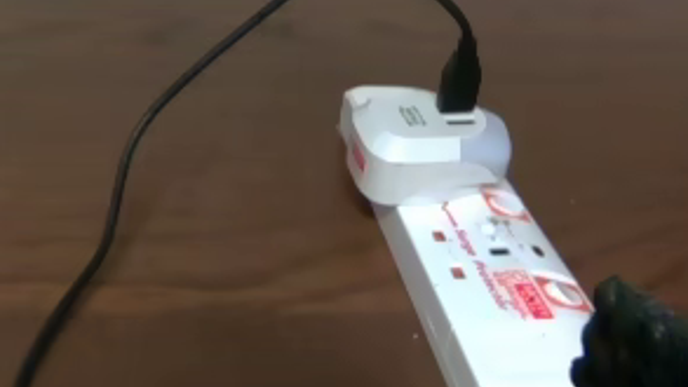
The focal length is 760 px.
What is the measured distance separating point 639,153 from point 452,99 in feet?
0.51

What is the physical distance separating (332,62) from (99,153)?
179mm

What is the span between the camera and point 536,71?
0.53m

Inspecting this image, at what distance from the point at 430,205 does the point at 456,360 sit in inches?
3.06

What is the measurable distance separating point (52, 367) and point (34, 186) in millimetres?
116

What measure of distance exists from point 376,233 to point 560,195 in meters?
0.10

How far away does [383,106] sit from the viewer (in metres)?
0.36

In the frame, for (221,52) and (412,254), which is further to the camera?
(221,52)

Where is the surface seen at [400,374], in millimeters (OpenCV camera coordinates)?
(19, 68, 314)

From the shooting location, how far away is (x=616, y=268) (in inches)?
15.01

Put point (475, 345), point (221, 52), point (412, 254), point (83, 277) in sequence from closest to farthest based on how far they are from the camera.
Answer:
point (475, 345) < point (83, 277) < point (412, 254) < point (221, 52)

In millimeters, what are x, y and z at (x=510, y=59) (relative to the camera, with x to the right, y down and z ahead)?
(108, -91, 535)

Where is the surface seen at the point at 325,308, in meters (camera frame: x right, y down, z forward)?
(-0.009, 0.048, 0.334)

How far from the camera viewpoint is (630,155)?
0.46 m

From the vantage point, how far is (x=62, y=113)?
1.383 feet

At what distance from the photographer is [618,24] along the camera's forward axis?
603 mm

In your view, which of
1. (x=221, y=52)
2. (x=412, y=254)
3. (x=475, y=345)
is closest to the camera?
(x=475, y=345)

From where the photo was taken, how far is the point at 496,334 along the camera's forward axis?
30.4 cm

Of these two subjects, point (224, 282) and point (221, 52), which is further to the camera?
point (221, 52)

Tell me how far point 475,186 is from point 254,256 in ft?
0.34

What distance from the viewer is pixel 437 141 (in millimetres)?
345

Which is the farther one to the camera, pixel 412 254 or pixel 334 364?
pixel 412 254

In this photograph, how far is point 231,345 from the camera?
310mm
